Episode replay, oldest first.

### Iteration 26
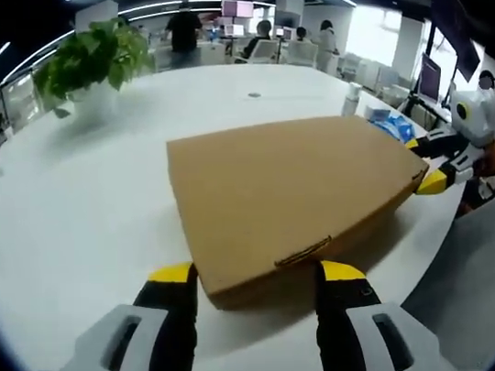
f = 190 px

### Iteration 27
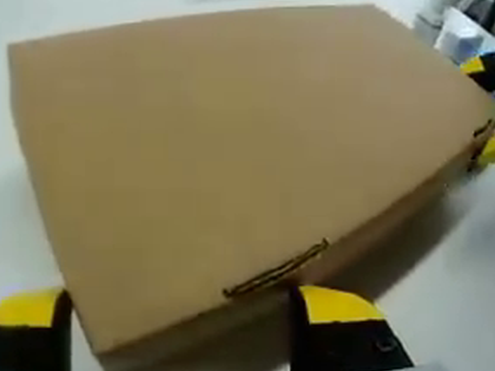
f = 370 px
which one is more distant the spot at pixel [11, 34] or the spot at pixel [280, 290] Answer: the spot at pixel [11, 34]
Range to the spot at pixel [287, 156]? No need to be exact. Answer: about 14 cm
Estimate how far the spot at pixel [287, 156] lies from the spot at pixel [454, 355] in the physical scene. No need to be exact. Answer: about 19 cm
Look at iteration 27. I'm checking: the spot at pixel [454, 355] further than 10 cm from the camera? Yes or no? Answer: yes
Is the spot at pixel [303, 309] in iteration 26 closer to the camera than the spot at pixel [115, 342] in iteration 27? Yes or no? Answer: no
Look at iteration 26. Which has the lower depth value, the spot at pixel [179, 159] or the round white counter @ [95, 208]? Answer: the spot at pixel [179, 159]
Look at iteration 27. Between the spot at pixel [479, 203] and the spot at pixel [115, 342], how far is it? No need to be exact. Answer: about 33 cm
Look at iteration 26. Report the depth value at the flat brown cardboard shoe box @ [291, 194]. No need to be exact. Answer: about 13 cm
